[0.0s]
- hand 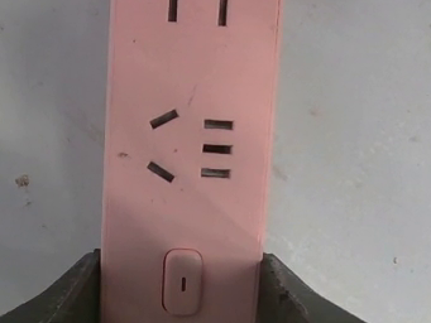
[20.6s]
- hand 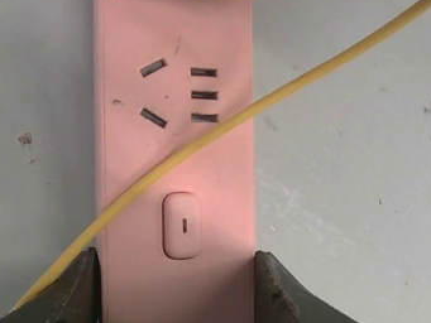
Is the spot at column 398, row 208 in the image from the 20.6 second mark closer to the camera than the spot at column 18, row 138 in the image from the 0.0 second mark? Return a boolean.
False
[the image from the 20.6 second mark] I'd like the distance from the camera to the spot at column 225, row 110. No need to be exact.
Approx. 145 mm.
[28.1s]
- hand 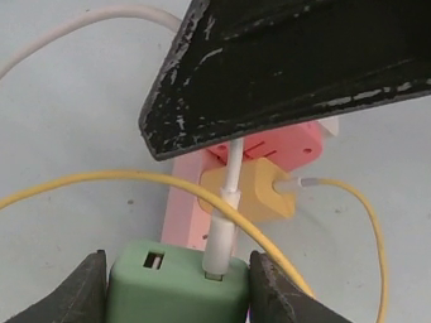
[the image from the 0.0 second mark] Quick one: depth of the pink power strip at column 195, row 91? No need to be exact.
Approx. 130 mm.
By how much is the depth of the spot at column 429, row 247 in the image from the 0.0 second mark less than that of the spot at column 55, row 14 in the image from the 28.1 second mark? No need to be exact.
238 mm.
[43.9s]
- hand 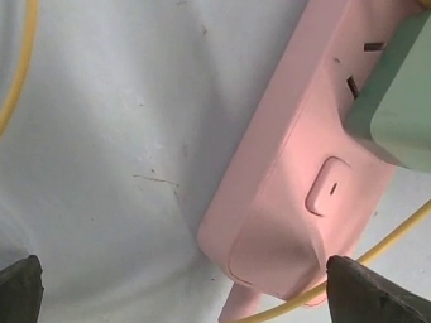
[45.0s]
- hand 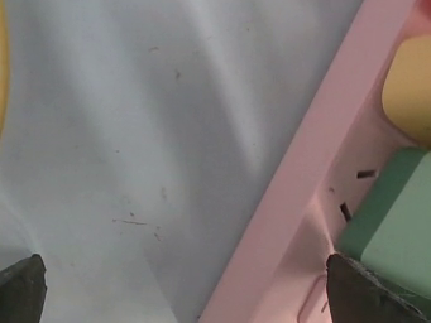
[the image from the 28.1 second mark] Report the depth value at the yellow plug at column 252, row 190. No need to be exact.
Approx. 273 mm.
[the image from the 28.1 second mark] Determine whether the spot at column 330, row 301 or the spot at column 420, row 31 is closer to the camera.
The spot at column 420, row 31.
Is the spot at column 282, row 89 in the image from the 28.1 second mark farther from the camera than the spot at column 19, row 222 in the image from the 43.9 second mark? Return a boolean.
False
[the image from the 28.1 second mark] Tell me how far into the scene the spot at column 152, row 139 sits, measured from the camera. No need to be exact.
Approx. 127 mm.
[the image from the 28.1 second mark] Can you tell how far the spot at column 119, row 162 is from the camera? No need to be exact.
Approx. 355 mm.
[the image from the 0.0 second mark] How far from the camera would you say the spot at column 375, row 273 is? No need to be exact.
Approx. 167 mm.
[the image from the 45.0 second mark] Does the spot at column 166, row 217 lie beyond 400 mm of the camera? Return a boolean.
False
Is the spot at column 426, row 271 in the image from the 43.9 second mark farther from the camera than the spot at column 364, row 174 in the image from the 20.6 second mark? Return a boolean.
True
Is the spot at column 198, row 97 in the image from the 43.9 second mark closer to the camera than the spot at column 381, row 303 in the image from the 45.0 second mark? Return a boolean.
False
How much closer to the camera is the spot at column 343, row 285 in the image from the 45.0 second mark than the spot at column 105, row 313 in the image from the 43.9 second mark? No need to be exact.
28 mm.
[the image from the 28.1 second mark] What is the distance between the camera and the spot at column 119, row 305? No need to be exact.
Approx. 129 mm.
